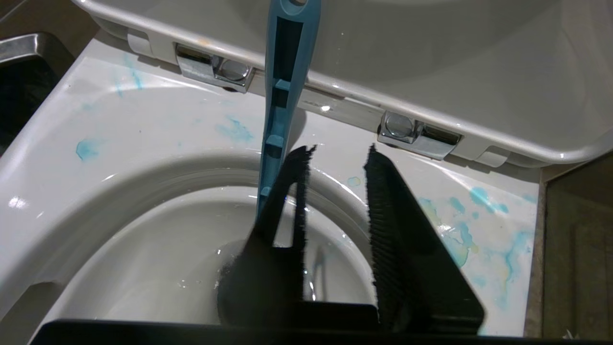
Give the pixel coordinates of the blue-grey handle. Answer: (282, 96)
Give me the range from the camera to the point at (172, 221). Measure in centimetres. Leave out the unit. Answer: 29.2
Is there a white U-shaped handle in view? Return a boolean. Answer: false
